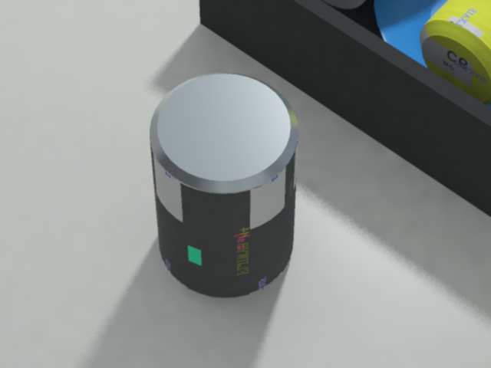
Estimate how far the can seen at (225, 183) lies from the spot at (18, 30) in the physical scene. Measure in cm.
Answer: 25.2
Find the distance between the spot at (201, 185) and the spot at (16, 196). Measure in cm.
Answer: 16.6
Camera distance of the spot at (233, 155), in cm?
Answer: 76.4
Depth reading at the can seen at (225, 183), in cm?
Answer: 75.5
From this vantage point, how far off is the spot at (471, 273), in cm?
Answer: 85.4
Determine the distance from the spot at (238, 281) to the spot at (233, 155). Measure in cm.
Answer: 9.1
